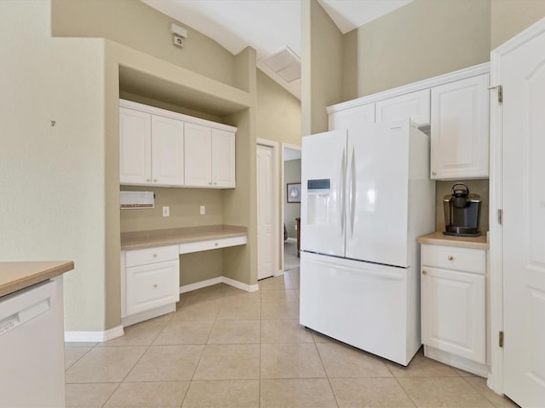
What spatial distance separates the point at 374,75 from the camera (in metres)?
2.91

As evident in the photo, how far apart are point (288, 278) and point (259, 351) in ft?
6.96

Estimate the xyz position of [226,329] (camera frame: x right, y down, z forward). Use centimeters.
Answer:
(-44, 121, 251)

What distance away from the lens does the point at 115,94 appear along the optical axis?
7.62ft

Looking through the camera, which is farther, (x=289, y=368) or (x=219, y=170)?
(x=219, y=170)

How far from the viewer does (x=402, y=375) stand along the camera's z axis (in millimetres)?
1848

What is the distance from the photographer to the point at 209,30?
329 cm

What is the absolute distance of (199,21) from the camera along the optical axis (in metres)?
3.15

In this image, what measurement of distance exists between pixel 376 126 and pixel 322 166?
52 cm

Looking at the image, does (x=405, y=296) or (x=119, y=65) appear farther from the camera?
(x=119, y=65)

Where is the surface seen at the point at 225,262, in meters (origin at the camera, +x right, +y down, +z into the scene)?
(-0.70, 0.88, 3.89)

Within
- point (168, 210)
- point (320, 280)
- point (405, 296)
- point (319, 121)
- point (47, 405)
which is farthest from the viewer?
point (168, 210)

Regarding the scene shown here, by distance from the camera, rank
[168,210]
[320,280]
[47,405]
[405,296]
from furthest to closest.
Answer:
[168,210]
[320,280]
[405,296]
[47,405]

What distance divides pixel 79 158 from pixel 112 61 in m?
0.91

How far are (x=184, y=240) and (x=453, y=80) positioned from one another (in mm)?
2905

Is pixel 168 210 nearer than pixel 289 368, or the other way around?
pixel 289 368

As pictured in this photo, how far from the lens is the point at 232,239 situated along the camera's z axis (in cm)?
340

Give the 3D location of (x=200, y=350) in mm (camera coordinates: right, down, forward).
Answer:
(-603, 1214, 2166)

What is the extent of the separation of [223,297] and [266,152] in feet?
7.50

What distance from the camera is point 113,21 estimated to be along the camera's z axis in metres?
2.67

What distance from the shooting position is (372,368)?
1.93 meters

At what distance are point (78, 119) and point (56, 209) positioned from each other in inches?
31.2

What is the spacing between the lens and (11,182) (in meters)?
2.08
